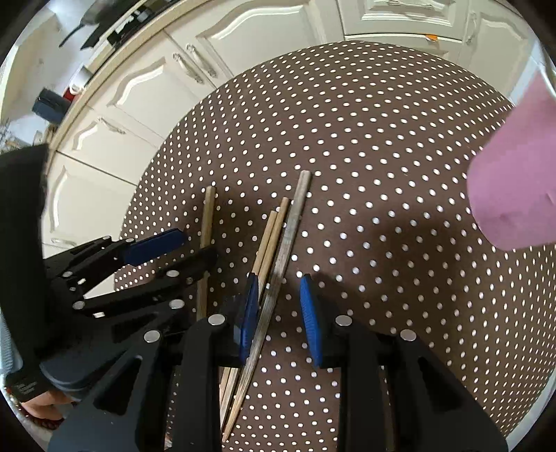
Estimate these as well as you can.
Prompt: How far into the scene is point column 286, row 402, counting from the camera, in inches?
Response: Approximately 4.6 inches.

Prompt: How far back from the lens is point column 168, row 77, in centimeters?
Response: That's 43.8 centimeters.

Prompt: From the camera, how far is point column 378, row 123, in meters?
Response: Point column 378, row 123 sits about 0.135 meters away.

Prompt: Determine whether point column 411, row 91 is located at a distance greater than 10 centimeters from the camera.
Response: Yep.

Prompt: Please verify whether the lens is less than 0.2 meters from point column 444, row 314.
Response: Yep.

